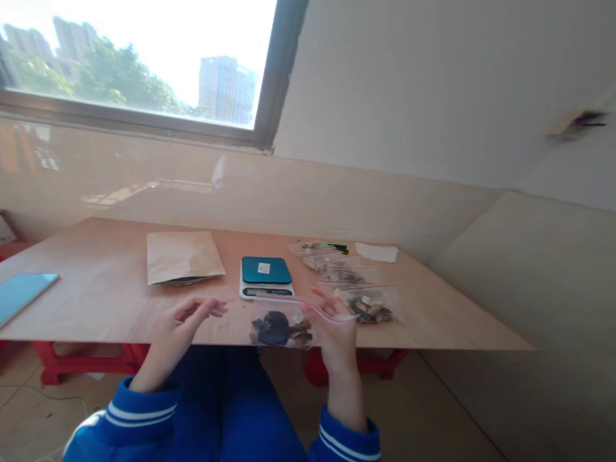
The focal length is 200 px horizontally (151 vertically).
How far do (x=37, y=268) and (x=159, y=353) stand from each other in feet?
1.517

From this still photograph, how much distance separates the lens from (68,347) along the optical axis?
0.620 meters

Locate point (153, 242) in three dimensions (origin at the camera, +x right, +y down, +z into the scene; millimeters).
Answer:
(-415, 43, 477)

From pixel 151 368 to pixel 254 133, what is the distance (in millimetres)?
707

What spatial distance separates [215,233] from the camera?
62.7 cm

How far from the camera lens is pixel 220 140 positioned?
576 millimetres

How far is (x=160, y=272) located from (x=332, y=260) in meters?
0.466

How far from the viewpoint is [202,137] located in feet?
1.833

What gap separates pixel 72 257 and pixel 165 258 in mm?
233

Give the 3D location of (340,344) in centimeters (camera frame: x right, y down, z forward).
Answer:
(3.9, 20.0, 28.6)

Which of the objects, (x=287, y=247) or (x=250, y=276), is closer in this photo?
(x=250, y=276)

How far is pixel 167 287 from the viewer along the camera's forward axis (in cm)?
41.1

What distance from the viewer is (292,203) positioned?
0.746 m

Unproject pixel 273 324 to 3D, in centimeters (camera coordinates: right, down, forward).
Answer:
(-5.2, 18.4, 29.8)

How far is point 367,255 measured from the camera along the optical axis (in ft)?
2.725

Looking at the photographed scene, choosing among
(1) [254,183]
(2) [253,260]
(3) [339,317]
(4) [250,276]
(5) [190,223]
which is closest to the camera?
(3) [339,317]

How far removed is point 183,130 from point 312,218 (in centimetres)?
56.1

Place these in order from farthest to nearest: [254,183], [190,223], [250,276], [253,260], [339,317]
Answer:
[254,183], [190,223], [253,260], [250,276], [339,317]

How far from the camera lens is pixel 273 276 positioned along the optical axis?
0.527 meters

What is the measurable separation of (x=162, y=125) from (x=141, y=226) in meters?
0.407

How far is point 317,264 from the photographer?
0.633 metres

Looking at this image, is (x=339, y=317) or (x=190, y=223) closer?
(x=339, y=317)

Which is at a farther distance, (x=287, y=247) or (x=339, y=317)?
(x=287, y=247)
